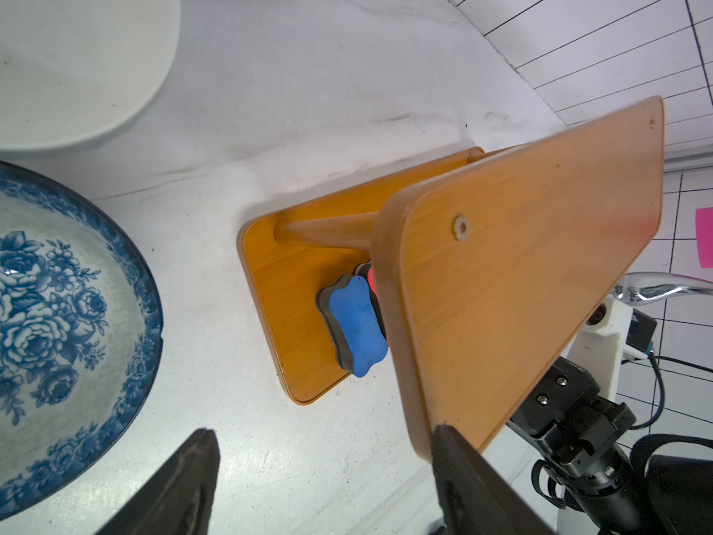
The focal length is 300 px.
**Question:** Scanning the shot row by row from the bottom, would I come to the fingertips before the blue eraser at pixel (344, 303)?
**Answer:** Yes.

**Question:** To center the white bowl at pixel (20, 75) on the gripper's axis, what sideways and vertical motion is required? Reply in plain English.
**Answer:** The sideways and vertical offset from the gripper's axis to the white bowl at pixel (20, 75) is 13.9cm to the left and 10.0cm up.

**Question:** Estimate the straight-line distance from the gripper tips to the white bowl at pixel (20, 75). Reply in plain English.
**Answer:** The white bowl at pixel (20, 75) lies roughly 19.9cm from the fingertips.

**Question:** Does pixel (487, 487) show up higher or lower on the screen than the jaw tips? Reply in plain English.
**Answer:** Pixel (487, 487) is lower in the photo.

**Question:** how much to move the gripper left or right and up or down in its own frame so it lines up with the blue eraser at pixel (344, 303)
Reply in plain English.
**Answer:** Aligning the claw with the blue eraser at pixel (344, 303) in the end effector's frame takes 2.1cm to the right and 3.1cm down.

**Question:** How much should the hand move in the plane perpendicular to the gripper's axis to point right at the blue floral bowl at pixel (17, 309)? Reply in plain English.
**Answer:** You point straight at the blue floral bowl at pixel (17, 309) after moving 13.9cm to the left and 1.0cm up.

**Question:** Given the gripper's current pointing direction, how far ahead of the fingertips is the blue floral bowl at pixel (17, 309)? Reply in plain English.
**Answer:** Moving straight along its axis, the tool tip reaches the level of the blue floral bowl at pixel (17, 309) after 5.4cm.

